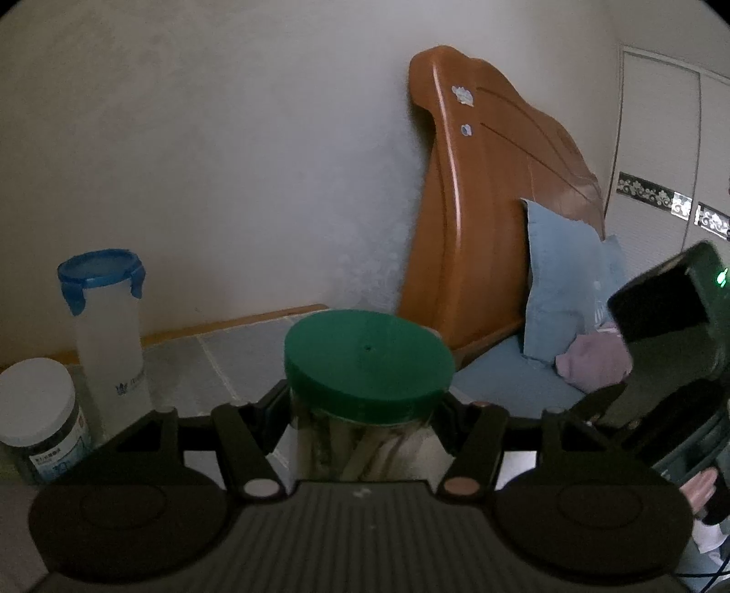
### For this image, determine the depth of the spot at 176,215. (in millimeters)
376

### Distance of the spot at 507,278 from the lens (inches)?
25.4

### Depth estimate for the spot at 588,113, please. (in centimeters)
125.6

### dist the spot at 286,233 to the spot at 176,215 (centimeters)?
17.5

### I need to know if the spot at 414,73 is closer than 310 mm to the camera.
No

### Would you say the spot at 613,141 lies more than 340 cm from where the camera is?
No

